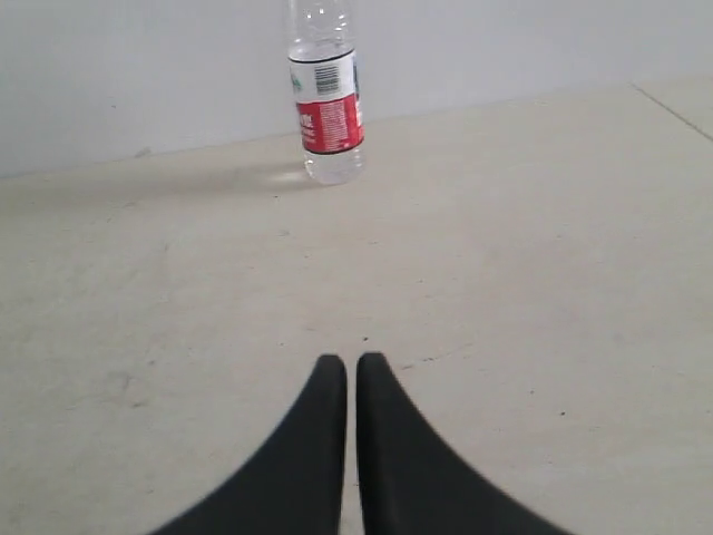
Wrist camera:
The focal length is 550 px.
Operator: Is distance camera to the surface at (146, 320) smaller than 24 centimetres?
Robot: no
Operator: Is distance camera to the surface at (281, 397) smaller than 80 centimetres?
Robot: yes
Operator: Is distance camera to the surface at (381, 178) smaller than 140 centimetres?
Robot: yes
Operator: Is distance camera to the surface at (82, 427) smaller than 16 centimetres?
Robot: no
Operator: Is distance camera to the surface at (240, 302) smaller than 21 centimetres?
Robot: no
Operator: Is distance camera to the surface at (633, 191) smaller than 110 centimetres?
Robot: yes
